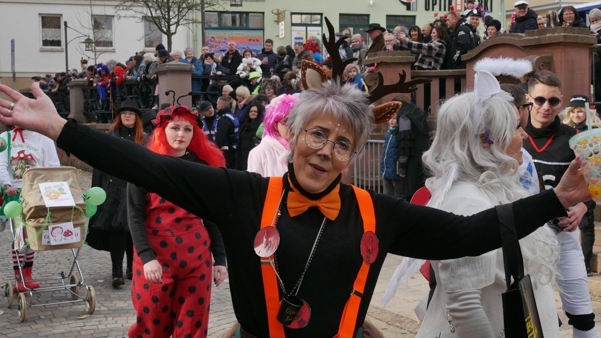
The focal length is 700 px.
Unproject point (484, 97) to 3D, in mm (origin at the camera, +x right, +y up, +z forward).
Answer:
(802, 313, 3051)

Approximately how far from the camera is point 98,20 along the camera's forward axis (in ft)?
124

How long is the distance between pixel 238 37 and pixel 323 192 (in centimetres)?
3740

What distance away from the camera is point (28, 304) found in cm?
702

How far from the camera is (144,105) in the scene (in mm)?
17375

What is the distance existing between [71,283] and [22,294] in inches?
33.0

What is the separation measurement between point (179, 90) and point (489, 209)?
13580 mm

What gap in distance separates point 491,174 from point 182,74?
43.3ft

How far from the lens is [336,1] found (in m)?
39.8

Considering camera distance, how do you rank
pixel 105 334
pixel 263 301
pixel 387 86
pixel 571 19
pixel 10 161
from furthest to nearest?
pixel 571 19
pixel 10 161
pixel 105 334
pixel 387 86
pixel 263 301

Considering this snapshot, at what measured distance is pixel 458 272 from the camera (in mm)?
2807

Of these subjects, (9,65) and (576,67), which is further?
(9,65)

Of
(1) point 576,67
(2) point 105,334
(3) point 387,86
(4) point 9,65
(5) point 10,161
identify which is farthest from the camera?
(4) point 9,65

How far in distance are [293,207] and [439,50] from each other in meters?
9.66

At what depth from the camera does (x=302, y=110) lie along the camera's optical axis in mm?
2586

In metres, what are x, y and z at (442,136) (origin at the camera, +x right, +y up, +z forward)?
(0.64, 0.15, 3.16)

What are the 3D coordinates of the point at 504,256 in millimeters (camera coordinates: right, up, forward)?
(713, -307, 2443)

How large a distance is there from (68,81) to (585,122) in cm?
1997

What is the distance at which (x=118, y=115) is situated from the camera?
25.7 ft

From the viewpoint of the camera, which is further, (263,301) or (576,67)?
(576,67)

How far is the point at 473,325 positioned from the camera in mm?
2748

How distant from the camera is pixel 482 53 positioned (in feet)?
32.1

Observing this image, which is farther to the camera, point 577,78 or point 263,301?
point 577,78
